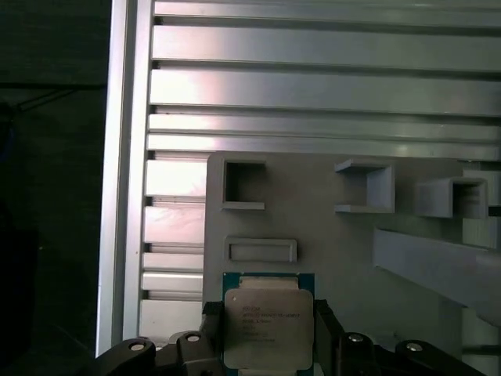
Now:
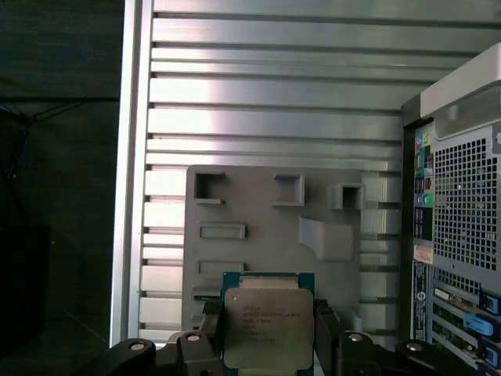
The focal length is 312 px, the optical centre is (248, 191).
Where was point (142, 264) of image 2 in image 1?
[141, 297]
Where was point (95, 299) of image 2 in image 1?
[88, 311]
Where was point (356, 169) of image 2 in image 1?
[455, 158]
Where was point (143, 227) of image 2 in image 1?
[143, 243]
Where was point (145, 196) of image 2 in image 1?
[145, 197]
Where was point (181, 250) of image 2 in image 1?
[199, 277]
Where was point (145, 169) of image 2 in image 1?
[146, 158]
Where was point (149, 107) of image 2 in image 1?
[151, 68]
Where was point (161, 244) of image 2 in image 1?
[170, 269]
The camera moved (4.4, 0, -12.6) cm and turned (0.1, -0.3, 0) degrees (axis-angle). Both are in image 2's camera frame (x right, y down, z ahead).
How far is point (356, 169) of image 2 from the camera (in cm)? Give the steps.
Same point in image 1: (455, 158)
Lens distortion: small
With the camera's turn undone = (455, 158) rotated by (-0.1, 0.3, 0) degrees = (457, 158)
Shift in x = 457 - 356 = 101 px
Pixels from centre = 457 - 248 = 209 px
Depth = (focal length · move right - pixels from centre · move ahead) / shift = (312 · 4.4 - 209 · (-12.6)) / 101 = (1372.8 - (-2633.4)) / 101 = 4006.2 / 101 = 39.7 cm
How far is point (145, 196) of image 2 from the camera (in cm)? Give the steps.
Same point in image 1: (145, 197)
Lens distortion: small
With the camera's turn undone = (145, 197) rotated by (-0.1, 0.3, 0) degrees = (147, 198)
Shift in x = 147 - 145 = 2 px, too small to triangulate
Estimated depth ≈ 39.7 cm
